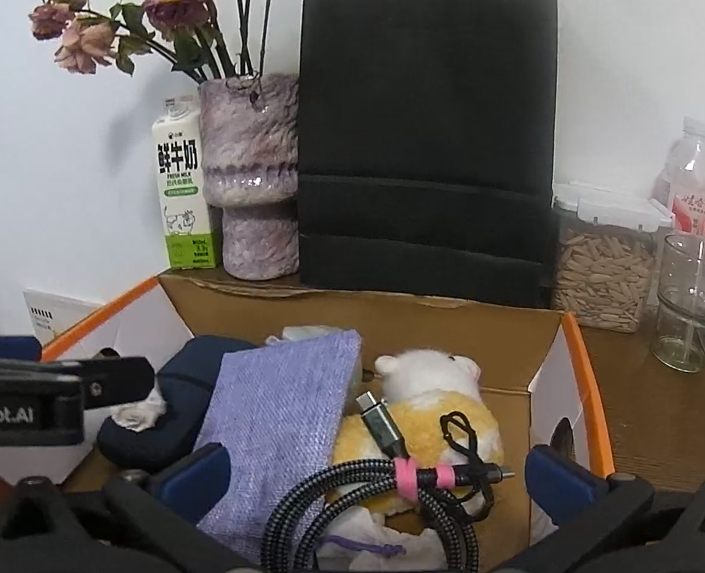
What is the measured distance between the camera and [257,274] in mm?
536

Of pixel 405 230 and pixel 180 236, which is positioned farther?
pixel 180 236

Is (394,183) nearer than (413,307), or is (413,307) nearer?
(413,307)

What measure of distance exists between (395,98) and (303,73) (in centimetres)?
10.0

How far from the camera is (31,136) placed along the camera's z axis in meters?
0.802

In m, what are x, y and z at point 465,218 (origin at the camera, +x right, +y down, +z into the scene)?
(0.104, -0.065, 0.411)

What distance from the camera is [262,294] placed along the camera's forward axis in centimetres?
34.2

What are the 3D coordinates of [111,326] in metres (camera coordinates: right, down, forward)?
(-0.184, 0.026, 0.310)

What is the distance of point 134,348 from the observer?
323 mm

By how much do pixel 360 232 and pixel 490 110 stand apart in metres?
0.179

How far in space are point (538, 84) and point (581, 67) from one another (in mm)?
136

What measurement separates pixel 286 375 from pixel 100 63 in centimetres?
44.5

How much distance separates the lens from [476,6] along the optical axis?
13.17 inches

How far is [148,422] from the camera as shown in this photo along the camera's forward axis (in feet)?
0.797

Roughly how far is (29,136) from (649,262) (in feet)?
3.812

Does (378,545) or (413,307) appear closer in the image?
(378,545)

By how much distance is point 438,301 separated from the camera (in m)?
0.303

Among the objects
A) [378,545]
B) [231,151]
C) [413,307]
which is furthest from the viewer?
[231,151]

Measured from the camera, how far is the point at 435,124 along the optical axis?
1.287 feet

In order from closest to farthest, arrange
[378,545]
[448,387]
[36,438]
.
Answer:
[36,438] → [378,545] → [448,387]

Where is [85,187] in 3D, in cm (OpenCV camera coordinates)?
(-53.2, -21.1, 78.0)

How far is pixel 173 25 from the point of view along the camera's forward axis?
1.223 feet

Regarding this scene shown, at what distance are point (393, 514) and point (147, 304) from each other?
0.262 m
